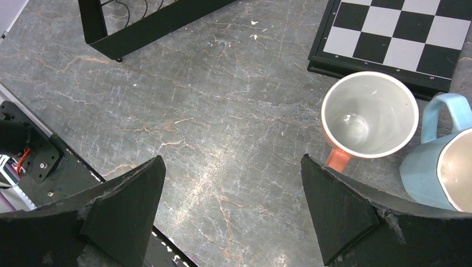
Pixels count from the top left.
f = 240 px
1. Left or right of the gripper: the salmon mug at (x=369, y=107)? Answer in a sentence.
In the photo, the salmon mug at (x=369, y=107) is found to the right of the gripper.
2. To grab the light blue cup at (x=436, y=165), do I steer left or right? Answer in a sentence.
For alignment with the light blue cup at (x=436, y=165), the direction of travel is right.
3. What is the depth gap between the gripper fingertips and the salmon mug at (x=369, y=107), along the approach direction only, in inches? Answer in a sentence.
In the pointing direction, the distance still to close between the jaws and the salmon mug at (x=369, y=107) is 4.7 inches.
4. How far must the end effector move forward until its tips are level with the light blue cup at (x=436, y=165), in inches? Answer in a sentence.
The gripper's remaining advance to be level with the light blue cup at (x=436, y=165) is 0.8 inches.
